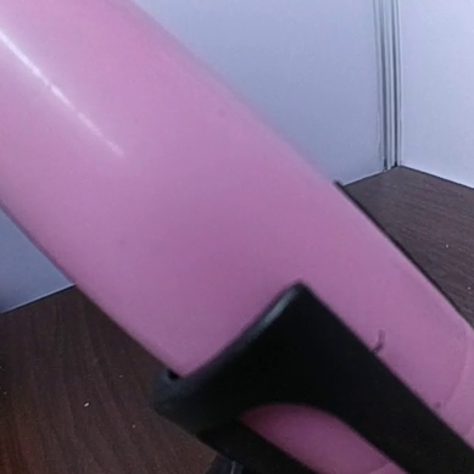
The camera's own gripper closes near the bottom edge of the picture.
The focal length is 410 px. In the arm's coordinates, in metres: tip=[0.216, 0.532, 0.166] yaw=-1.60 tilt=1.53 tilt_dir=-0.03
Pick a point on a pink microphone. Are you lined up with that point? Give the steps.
Pink microphone: at (167, 200)
Where the gripper would land if it went straight down: below the image
Offset right in the image ≈ -0.006 m
Offset up in the image ≈ -0.023 m (measured in the arm's xy plane; from this camera angle, the point appears above the landing spot)
Image right, in the arm's axes = (cos(yaw), sin(yaw)) = (cos(-1.60), sin(-1.60)) = (-0.029, -1.000)
Image up, in the arm's axes = (-sin(yaw), cos(yaw)) = (1.000, -0.029)
Move = offset right × image right + offset up × image up = -0.006 × (-0.029, -1.000) + (-0.023) × (1.000, -0.029) = (-0.023, 0.007) m
New position = tip + move = (0.216, 0.532) + (-0.023, 0.007) = (0.193, 0.539) m
Distance to move = √((-0.023)² + 0.007²) = 0.024 m
Lined up (within 0.02 m)? 0.024 ≥ 0.02, so no
